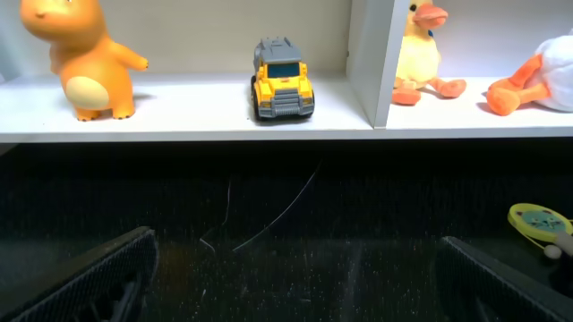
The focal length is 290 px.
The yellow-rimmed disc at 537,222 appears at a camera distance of 279 mm.
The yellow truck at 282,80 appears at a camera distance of 291 mm.
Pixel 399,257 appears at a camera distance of 271 mm.
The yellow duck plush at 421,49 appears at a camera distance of 329 mm.
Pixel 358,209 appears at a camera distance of 328 mm.
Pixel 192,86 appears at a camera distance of 405 mm.
